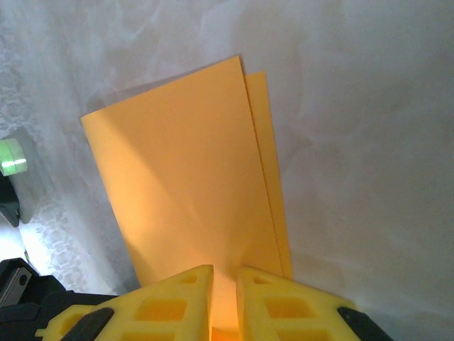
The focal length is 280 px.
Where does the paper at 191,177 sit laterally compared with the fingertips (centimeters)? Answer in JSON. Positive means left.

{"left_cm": 1.2}

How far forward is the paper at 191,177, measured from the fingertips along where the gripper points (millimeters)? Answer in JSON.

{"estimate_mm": 16}

